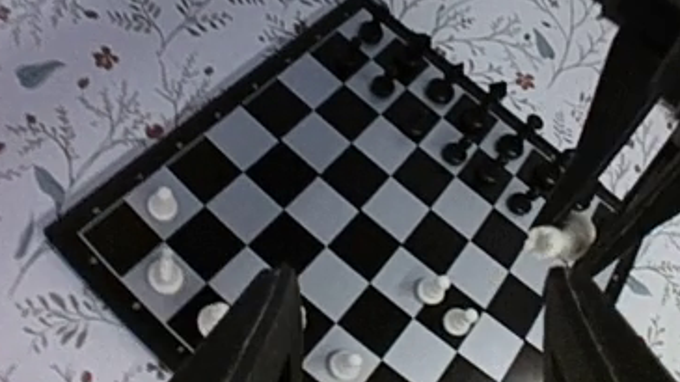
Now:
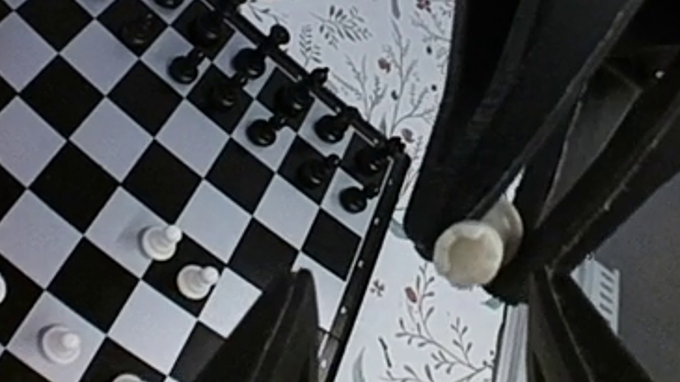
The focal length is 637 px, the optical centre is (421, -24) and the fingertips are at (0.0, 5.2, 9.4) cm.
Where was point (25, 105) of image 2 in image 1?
[325, 183]
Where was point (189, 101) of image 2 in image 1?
[459, 179]
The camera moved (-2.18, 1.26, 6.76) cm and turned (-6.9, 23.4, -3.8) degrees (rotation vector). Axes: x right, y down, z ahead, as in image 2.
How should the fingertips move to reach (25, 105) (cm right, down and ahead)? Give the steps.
Match in image 1: (325, 183)
Lens distortion: too large to triangulate
Depth ≈ 24.6 cm
Right of the camera ≈ -17.9 cm
Down from the camera ≈ 5.8 cm
Offset = (right, down, depth) − fingertips = (-17.9, 5.8, 24.6) − (0.0, 5.2, 9.4) = (-17.9, 0.6, 15.2) cm
Between the fingers? no
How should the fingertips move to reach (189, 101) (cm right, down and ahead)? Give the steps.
Match in image 1: (459, 179)
Lens distortion: too large to triangulate
Depth ≈ 31.3 cm
Right of the camera ≈ -12.1 cm
Down from the camera ≈ 6.5 cm
Offset = (right, down, depth) − fingertips = (-12.1, 6.5, 31.3) − (0.0, 5.2, 9.4) = (-12.1, 1.3, 21.9) cm
Between the fingers? no
